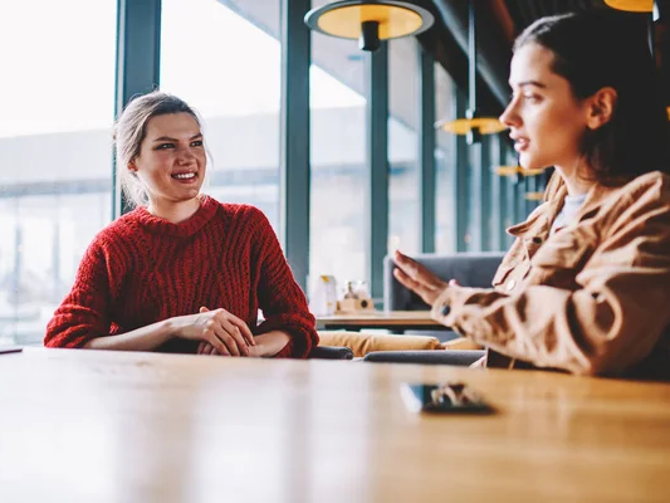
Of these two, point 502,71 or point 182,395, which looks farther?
point 502,71

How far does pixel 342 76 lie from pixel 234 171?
193cm

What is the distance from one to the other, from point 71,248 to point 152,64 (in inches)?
33.3

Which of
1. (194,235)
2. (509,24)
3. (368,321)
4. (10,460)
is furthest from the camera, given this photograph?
(509,24)

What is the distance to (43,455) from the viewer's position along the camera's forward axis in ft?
2.11

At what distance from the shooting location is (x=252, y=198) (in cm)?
395

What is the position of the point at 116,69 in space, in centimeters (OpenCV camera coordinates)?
(-90, -75, 283)

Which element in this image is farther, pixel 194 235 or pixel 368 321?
pixel 368 321

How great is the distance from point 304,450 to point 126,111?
1.80 metres

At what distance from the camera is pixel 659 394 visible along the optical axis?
91 centimetres

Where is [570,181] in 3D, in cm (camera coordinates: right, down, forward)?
(45, -13, 131)

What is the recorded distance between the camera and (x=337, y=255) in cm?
537

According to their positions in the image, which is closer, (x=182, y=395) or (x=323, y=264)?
(x=182, y=395)

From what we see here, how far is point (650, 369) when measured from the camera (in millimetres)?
1126

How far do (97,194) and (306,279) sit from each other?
168 centimetres

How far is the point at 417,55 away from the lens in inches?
283

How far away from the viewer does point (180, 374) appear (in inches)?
43.5

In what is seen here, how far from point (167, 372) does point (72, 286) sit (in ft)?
3.03

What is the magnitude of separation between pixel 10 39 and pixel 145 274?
1.06 metres

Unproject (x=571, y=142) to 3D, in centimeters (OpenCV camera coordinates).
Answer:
(44, -20, 126)

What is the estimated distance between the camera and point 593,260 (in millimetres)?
1081

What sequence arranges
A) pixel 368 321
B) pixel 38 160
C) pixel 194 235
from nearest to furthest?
pixel 194 235 < pixel 38 160 < pixel 368 321

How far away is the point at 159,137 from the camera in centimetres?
209
